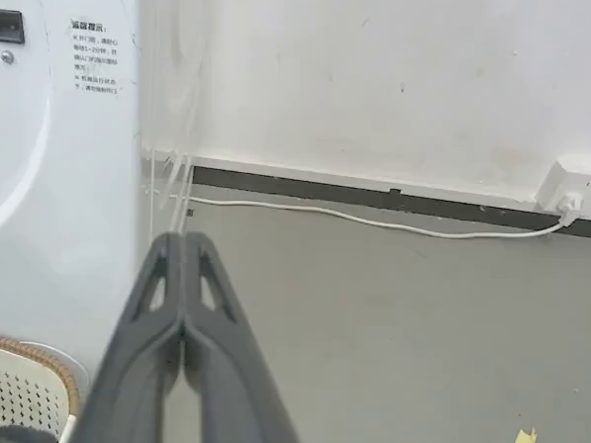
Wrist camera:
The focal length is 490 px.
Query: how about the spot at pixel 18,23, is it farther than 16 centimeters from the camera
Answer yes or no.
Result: Yes
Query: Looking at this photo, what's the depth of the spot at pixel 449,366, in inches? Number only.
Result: 30.6
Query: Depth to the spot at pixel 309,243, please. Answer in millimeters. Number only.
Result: 917
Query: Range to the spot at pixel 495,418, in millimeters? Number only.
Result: 725
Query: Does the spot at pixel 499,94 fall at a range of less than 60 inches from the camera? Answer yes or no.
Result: Yes
